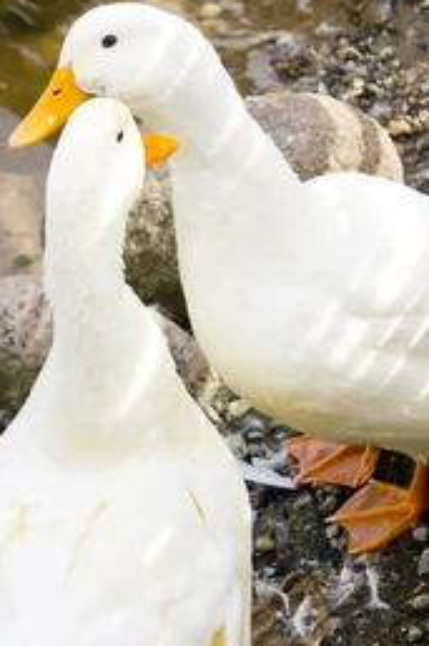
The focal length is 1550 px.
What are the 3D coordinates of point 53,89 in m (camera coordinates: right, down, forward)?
(-0.36, -0.53, 3.56)

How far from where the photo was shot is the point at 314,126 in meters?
4.86

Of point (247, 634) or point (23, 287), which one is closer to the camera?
point (247, 634)

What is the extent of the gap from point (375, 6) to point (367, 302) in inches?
112

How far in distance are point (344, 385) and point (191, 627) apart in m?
0.78

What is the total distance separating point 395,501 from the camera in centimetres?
379

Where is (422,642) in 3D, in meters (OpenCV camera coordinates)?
(0.46, 0.71, 3.39)

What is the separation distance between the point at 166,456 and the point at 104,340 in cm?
27

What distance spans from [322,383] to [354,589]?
22.7 inches

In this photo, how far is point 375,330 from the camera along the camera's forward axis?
3420 mm

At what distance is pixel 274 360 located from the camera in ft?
11.2

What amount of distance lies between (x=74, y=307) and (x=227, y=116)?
75cm

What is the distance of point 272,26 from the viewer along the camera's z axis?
20.0ft

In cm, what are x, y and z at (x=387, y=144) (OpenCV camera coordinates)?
(56, -57, 506)

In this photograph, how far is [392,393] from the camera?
341 centimetres

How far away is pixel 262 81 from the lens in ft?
19.1

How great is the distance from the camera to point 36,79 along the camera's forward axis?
599cm

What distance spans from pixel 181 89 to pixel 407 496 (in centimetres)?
113

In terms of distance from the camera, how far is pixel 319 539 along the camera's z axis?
3.90 metres
